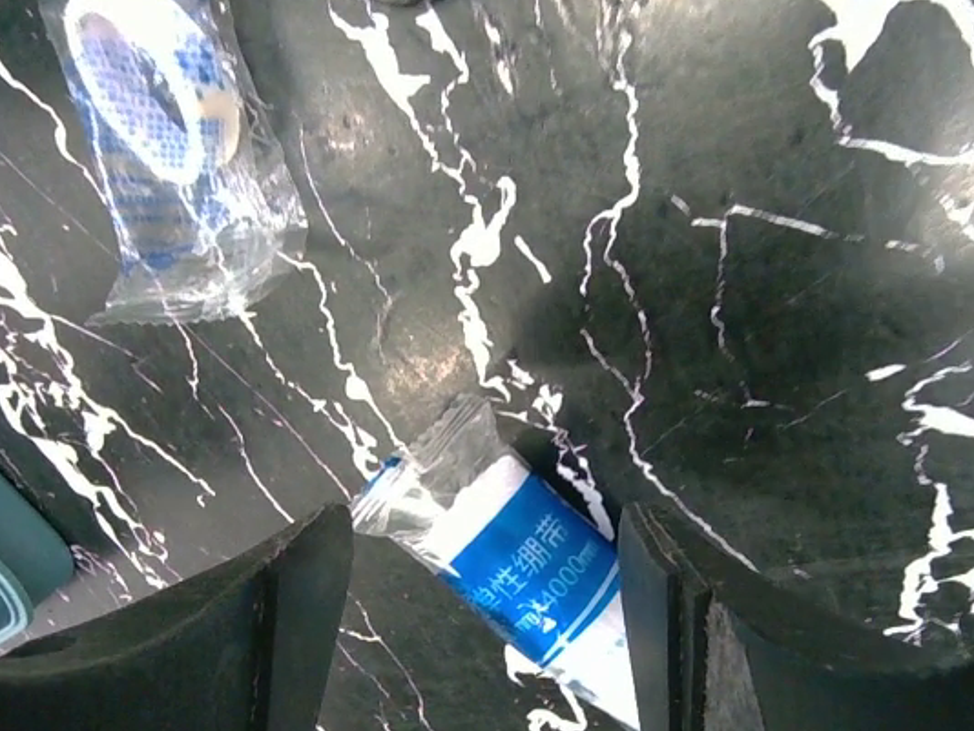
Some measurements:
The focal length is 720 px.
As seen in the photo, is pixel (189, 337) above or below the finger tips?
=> above
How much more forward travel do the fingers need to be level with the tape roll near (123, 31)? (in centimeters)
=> 7.4
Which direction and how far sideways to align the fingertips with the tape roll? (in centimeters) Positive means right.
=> -7.2
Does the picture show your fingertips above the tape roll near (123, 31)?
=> no
